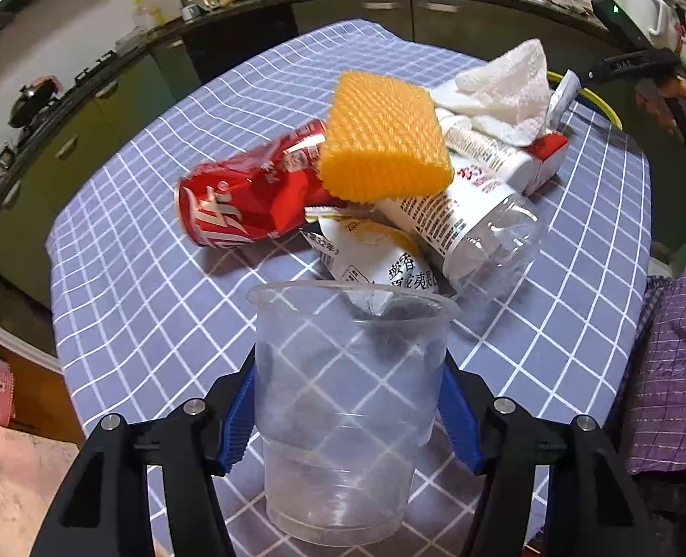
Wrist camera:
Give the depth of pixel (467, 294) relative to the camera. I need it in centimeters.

16.0 cm.

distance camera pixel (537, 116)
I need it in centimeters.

15.0 cm.

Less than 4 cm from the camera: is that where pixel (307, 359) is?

No.

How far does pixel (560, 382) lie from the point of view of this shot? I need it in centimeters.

13.2 cm.

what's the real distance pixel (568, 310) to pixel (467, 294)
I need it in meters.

0.074 m.

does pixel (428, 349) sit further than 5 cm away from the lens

Yes.

